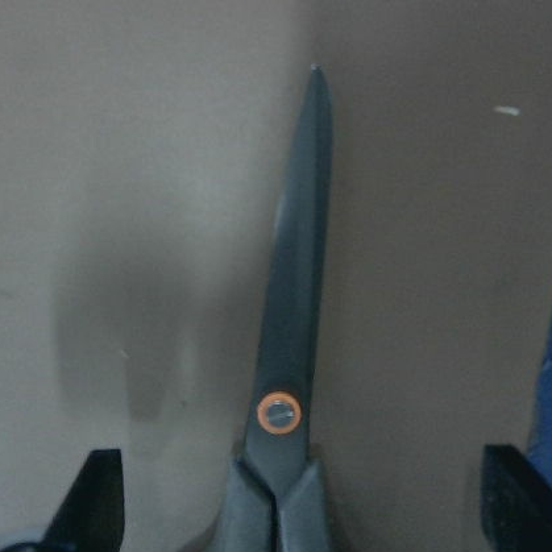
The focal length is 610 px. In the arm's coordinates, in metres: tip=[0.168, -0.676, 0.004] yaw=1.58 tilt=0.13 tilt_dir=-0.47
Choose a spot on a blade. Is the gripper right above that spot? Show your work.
Blade: at (276, 459)
Spot straight below the gripper: (298, 463)
Gap right in the picture ≈ -0.005 m
Gap up in the picture ≈ 0.003 m
Picture right, in the arm's axes = (cos(yaw), sin(yaw)) = (cos(1.58), sin(1.58)) = (-0.009, 1.000)
Picture up, in the arm's axes = (-sin(yaw), cos(yaw)) = (-1.000, -0.009)
Move = gap right × picture right + gap up × picture up = -0.005 × (-0.009, 1.000) + 0.003 × (-1.000, -0.009) = (-0.003, -0.005) m
New position = tip + move = (0.168, -0.676) + (-0.003, -0.005) = (0.165, -0.681) m
Distance to move = √((-0.003)² + (-0.005)²) = 0.006 m
Lined up (within 0.02 m)? 0.006 < 0.02, so yes
